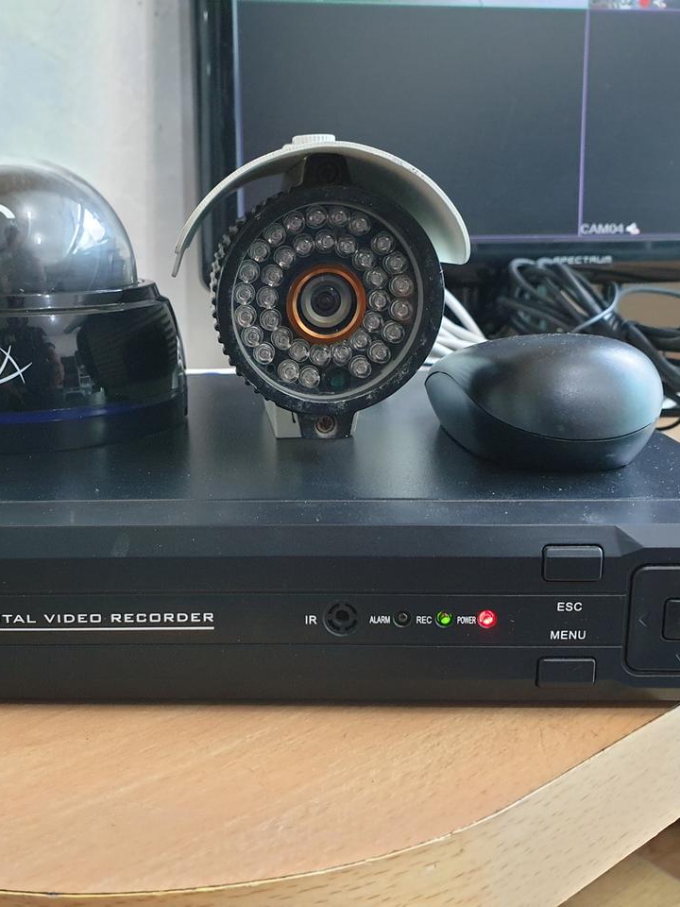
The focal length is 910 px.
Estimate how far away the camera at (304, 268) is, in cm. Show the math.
Endpoints: (247, 162), (396, 392)
Physical span ≈ 8.5 cm
Apparent span = √((396 − 247)² + (392 − 162)²) = 274 px
Distance = focal length × physical span ÷ apparent span = 910 × 8.5 ÷ 274 = 28.2 cm
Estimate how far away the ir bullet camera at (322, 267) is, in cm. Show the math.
Endpoints: (255, 158), (402, 387)
Physical span ≈ 8.4 cm
Apparent span = √((402 − 255)² + (387 − 158)²) = 272 px
Distance = focal length × physical span ÷ apparent span = 910 × 8.4 ÷ 272 = 28.1 cm
